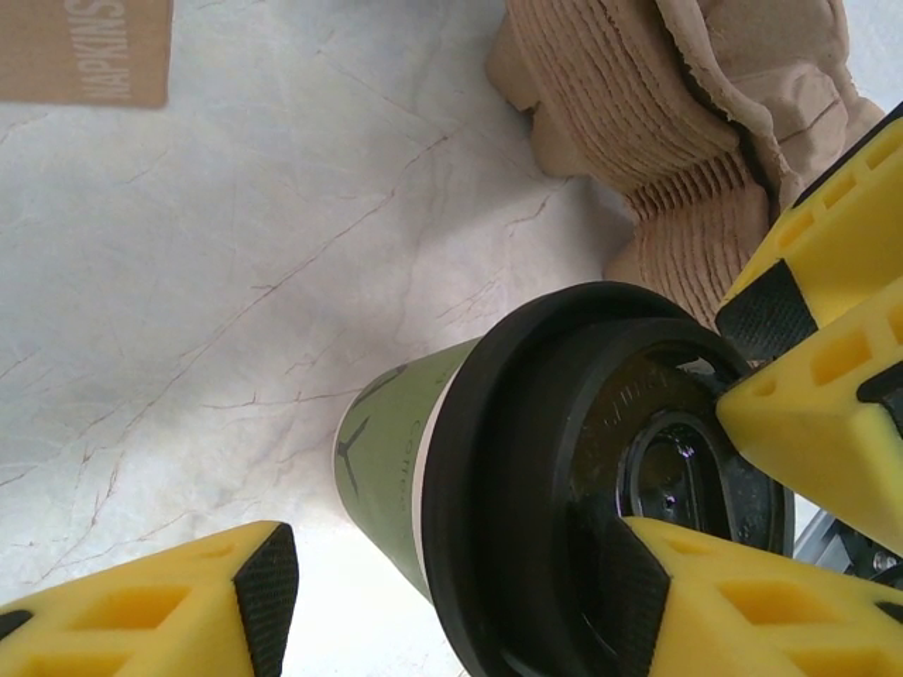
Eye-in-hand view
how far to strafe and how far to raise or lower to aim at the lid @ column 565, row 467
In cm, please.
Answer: 1.8 cm right / 1.7 cm up.
